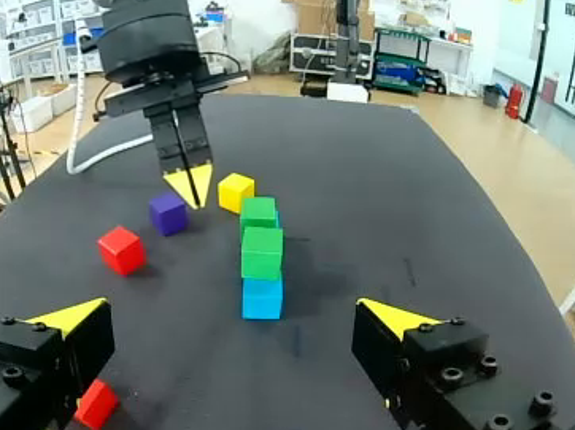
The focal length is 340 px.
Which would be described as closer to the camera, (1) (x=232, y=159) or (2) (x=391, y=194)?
(2) (x=391, y=194)

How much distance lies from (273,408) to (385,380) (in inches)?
5.90

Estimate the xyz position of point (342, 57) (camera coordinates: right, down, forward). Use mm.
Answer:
(469, -1245, 2468)

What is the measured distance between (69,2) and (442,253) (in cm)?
513.4

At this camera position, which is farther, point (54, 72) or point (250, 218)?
point (54, 72)

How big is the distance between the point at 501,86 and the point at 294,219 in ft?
16.841

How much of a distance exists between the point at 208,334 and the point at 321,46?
3938 millimetres

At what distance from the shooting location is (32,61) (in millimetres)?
3499

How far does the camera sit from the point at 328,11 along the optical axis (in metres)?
3.414

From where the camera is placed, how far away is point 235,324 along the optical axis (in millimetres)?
257

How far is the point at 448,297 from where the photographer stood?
0.962ft

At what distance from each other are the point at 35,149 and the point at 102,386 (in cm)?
268.4

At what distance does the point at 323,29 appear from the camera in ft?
11.599

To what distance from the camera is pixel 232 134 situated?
1.815 ft

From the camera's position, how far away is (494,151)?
2.578m

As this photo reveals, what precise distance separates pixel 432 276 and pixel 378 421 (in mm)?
164

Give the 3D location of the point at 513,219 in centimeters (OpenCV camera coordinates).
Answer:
(141.7, 6.2, 174.9)

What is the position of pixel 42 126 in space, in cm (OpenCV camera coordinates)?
(-222.5, -78.5, 239.4)

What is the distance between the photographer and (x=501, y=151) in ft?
8.493

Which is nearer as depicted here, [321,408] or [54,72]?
[321,408]

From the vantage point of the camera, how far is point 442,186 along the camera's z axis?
46.3cm

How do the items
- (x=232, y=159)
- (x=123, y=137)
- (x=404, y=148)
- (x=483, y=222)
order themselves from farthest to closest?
(x=404, y=148) → (x=123, y=137) → (x=232, y=159) → (x=483, y=222)

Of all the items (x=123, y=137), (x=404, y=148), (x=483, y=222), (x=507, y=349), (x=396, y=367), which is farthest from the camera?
(x=404, y=148)
